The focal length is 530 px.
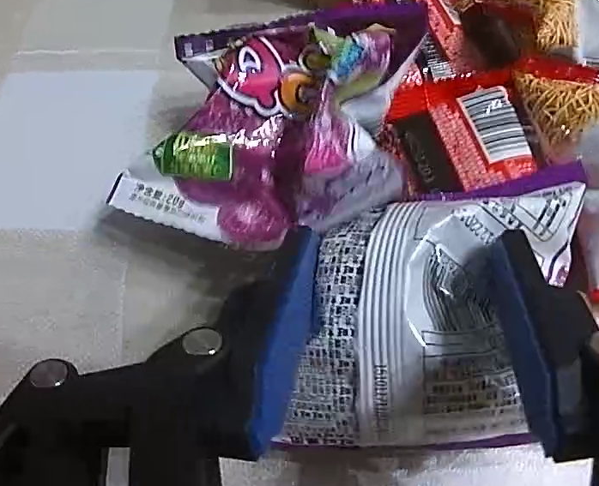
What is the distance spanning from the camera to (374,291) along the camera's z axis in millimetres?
122

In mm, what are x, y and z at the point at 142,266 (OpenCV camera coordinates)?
(-59, 11, 195)

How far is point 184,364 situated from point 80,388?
0.018 meters

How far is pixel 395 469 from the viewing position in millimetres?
159

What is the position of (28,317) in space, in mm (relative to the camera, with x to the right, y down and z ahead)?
(-103, 33, 183)

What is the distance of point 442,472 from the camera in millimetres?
159

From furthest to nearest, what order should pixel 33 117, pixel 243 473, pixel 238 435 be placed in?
pixel 33 117
pixel 243 473
pixel 238 435

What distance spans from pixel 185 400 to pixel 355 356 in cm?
5.3

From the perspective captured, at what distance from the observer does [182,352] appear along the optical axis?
0.282 feet

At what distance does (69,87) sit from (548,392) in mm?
243

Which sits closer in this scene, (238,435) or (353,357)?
(238,435)

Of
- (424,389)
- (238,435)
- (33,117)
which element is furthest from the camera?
(33,117)

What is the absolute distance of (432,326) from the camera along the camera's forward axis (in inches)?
4.65

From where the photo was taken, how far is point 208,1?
27.0 cm

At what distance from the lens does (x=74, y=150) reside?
8.67 inches

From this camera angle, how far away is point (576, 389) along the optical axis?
2.86 inches

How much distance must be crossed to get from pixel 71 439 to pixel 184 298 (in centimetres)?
11.7

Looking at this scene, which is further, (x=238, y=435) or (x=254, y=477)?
(x=254, y=477)

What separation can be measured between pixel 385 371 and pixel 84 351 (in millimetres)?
112

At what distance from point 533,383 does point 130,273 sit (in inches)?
5.97

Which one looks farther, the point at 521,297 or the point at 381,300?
the point at 381,300

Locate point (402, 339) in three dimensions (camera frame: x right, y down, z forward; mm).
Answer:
(22, 22, 119)

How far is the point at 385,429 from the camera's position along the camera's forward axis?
0.121m
